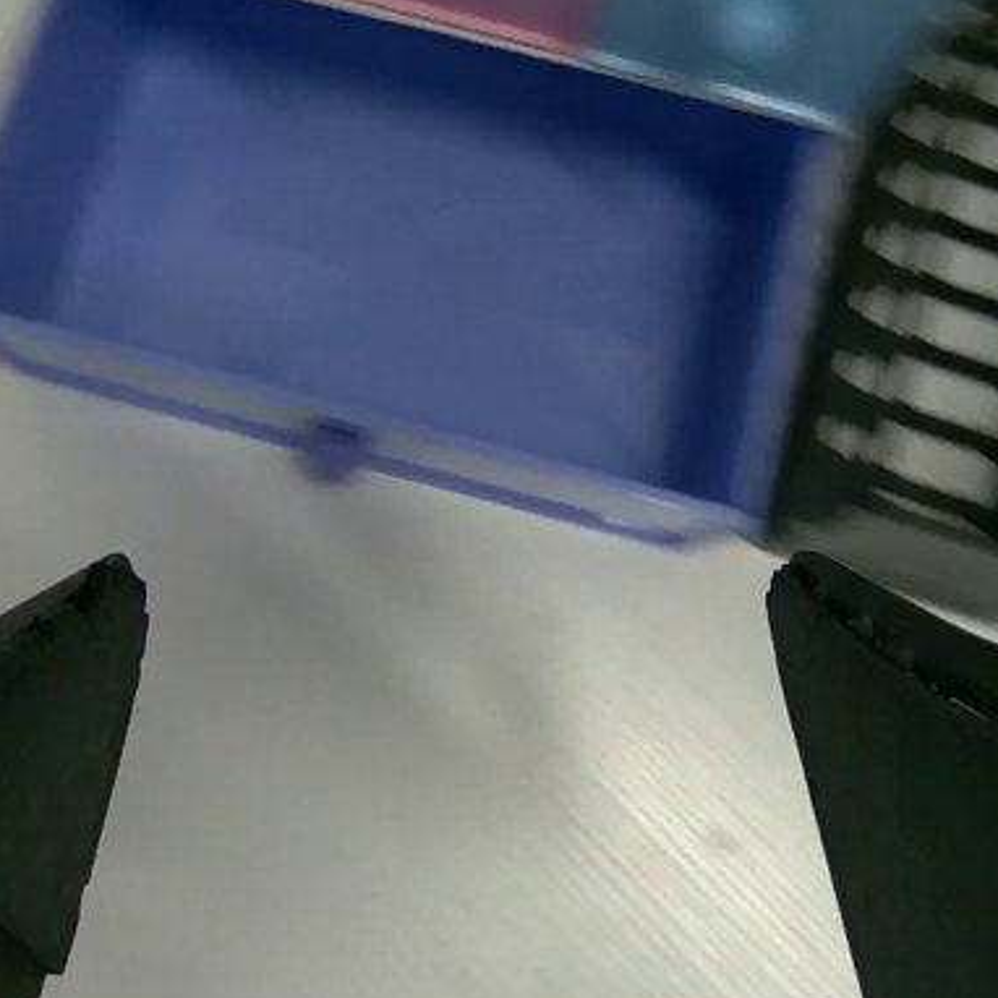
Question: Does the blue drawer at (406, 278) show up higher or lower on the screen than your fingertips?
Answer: higher

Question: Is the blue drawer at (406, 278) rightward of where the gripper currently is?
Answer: no

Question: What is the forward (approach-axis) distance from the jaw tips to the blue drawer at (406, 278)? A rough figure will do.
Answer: approx. 18 centimeters

